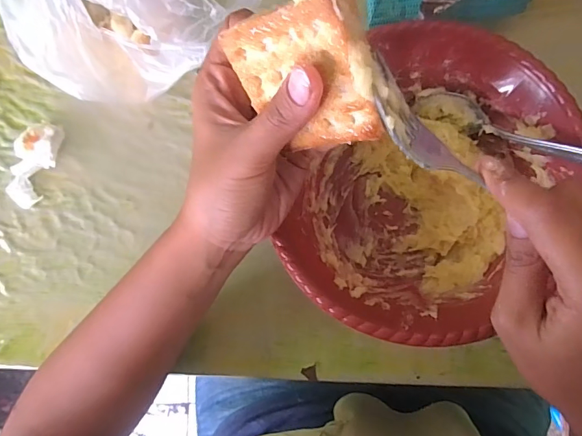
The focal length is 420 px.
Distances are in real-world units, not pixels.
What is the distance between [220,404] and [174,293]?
12.26 inches

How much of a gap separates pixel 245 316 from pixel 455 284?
0.168m

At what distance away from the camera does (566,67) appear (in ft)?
1.152

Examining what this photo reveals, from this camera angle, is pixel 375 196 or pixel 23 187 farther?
pixel 23 187

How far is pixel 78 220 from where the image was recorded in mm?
372

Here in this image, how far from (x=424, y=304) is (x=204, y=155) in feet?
0.576

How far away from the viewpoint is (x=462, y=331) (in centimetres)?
25.3

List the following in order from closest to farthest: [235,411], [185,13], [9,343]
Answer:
[185,13], [9,343], [235,411]

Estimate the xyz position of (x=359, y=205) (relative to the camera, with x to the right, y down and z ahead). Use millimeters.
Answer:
(57, -10, 344)

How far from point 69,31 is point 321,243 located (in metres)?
0.210

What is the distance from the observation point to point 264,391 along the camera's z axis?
49.9cm

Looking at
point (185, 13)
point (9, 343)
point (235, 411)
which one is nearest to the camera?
point (185, 13)

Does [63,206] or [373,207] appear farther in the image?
[63,206]

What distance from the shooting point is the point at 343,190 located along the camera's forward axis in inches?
13.67

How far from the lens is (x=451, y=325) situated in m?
0.258

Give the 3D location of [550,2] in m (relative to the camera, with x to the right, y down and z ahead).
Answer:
(0.224, -0.186, 0.354)

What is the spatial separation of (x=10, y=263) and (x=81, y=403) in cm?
15.8

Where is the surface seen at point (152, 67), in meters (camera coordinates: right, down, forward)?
(-0.093, -0.102, 0.298)

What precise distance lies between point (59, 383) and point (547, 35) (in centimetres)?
46.0

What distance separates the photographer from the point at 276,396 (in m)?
0.494

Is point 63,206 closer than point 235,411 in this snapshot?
Yes

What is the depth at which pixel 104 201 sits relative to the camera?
371 mm

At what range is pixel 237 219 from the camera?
23.0cm
